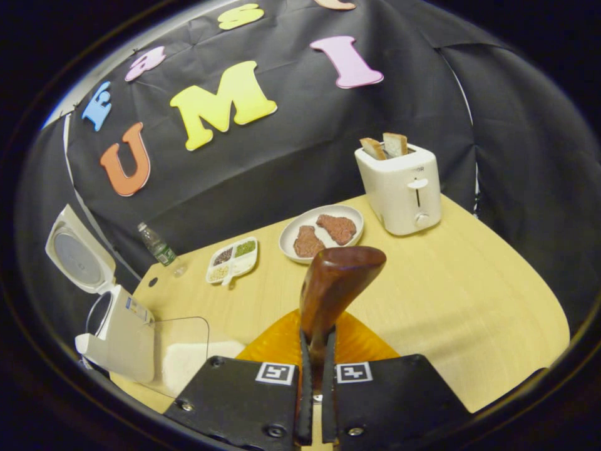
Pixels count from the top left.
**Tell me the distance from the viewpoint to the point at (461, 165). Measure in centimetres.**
58.6

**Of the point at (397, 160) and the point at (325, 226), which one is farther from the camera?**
point at (325, 226)

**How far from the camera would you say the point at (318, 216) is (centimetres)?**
52.0

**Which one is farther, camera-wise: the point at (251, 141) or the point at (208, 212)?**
point at (208, 212)

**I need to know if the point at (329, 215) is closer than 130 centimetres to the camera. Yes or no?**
Yes.

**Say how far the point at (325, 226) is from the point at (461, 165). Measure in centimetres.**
66.5

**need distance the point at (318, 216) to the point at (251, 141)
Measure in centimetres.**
36.7

